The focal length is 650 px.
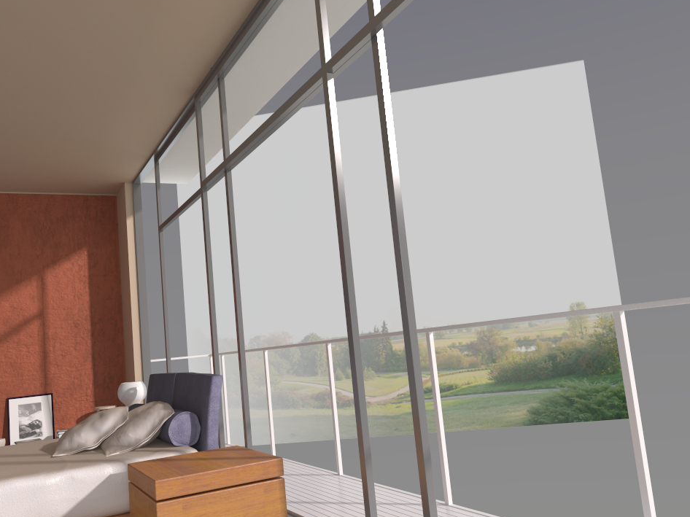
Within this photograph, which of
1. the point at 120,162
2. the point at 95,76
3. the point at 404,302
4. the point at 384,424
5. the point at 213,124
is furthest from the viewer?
the point at 384,424

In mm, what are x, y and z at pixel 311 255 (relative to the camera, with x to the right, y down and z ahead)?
(-1259, -111, 24562)

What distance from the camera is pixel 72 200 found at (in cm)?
778

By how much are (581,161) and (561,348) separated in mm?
6670

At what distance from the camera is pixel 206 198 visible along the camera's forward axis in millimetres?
5120

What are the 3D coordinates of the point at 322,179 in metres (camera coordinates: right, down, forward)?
(-0.88, -3.02, 24.82)

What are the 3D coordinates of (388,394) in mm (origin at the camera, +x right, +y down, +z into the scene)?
(1571, 4907, 23409)

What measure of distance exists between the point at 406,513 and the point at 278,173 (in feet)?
73.1

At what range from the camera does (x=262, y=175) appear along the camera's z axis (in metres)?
25.3

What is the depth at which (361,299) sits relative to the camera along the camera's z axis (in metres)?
24.0

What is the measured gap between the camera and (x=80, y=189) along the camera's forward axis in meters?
7.67

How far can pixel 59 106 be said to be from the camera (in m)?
5.22

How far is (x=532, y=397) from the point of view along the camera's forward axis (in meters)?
22.4

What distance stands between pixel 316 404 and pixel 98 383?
1688cm

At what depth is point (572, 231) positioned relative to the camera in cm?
2278

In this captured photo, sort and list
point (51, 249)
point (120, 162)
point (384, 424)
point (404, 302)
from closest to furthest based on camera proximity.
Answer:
1. point (404, 302)
2. point (120, 162)
3. point (51, 249)
4. point (384, 424)

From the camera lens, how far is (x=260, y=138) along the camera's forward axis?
410cm

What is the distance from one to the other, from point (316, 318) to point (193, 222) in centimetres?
632

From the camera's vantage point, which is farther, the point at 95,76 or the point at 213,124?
the point at 213,124

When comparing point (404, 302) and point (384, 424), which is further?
point (384, 424)

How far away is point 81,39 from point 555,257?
2077cm

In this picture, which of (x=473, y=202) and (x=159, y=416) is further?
(x=473, y=202)

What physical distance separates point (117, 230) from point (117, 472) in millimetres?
5225
